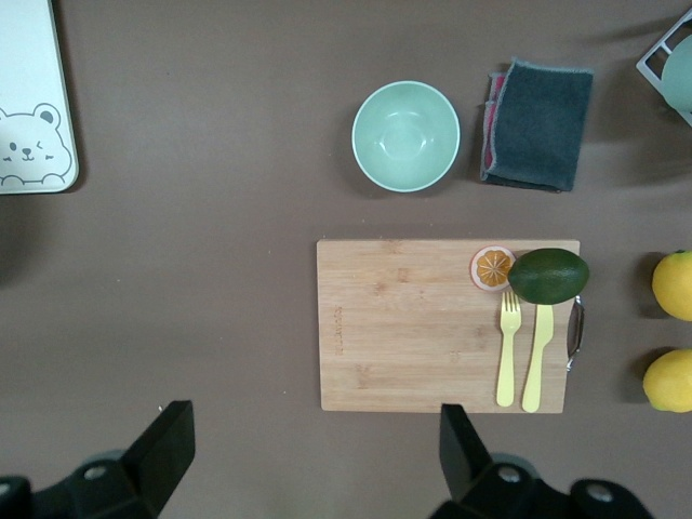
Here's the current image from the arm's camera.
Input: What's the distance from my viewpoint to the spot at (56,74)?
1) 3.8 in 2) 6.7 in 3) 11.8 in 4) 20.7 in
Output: 4
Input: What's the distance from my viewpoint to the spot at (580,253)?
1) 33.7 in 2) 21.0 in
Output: 2
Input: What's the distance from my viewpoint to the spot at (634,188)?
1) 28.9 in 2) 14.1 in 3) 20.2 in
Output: 3
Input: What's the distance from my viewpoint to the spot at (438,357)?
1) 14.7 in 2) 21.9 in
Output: 2
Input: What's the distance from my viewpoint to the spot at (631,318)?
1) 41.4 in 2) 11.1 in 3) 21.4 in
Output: 3
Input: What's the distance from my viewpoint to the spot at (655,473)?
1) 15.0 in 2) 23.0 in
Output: 2
